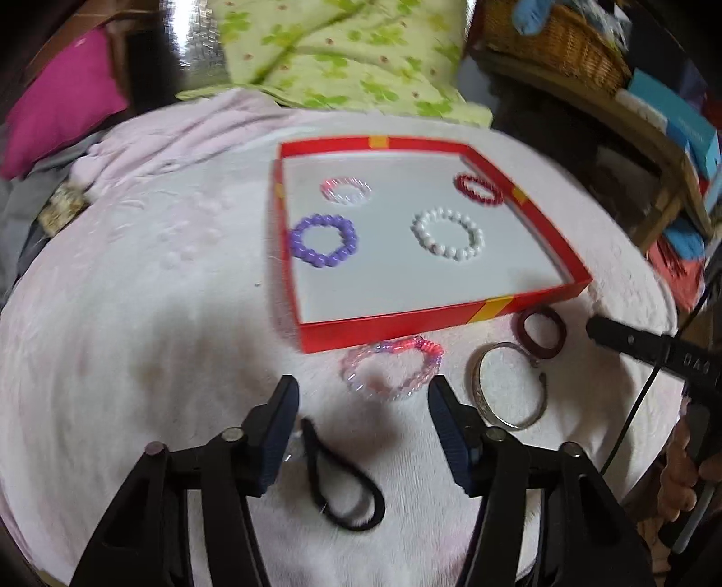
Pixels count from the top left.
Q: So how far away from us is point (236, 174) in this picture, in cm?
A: 28.8
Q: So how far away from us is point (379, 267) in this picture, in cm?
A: 20.5
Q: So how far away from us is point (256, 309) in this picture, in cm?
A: 18.3
